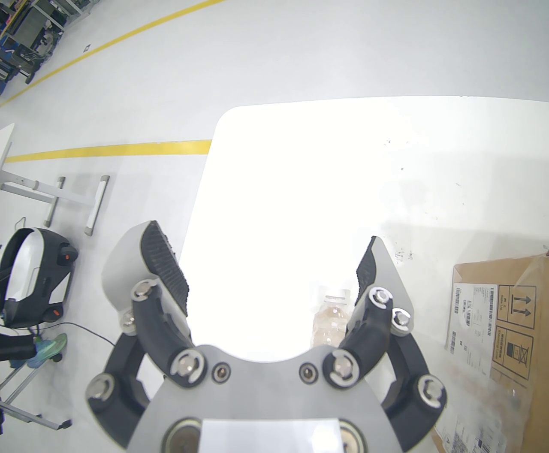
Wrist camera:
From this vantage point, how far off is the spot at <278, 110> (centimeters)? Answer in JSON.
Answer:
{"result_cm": 43.5}
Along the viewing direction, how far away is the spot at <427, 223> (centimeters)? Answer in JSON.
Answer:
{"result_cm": 30.1}
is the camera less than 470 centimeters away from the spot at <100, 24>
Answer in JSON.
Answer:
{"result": true}
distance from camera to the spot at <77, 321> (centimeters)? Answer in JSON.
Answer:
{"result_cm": 135.7}
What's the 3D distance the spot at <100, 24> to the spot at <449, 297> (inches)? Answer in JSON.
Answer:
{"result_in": 165.3}
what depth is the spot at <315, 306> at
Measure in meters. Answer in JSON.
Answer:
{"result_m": 0.330}
